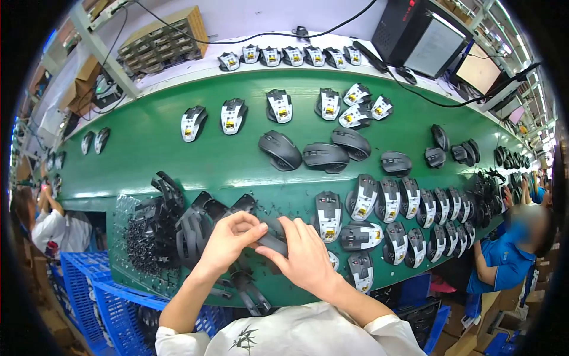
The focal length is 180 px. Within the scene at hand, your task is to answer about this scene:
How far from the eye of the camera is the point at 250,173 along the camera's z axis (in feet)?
1.489

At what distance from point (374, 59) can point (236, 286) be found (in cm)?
87.2

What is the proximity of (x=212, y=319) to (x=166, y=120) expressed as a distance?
706mm

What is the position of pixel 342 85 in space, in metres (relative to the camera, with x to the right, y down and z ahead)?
(0.185, -0.344, 0.539)

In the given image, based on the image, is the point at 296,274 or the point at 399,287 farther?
the point at 399,287

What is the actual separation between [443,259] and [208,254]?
2.214ft

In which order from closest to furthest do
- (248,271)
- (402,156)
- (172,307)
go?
(172,307) < (248,271) < (402,156)

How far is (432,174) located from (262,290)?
62.4 cm

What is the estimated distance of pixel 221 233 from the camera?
0.272 m

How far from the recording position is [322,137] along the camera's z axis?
474 mm

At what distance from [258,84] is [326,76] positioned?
24.0 cm

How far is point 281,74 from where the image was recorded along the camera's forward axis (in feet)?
1.791

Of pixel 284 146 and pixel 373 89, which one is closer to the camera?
pixel 284 146

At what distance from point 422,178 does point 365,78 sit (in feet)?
1.376

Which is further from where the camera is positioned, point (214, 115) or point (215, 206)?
point (214, 115)

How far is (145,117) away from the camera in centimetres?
52.5

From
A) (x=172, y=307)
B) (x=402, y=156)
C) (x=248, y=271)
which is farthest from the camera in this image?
(x=402, y=156)

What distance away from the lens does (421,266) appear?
15.75 inches

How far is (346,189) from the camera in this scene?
0.452m

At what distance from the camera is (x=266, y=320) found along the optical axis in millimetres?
285

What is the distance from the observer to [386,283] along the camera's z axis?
39.5 centimetres

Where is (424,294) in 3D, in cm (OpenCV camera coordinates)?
(90.4, 71.8, 78.8)

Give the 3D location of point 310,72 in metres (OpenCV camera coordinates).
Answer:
(0.078, -0.402, 0.553)
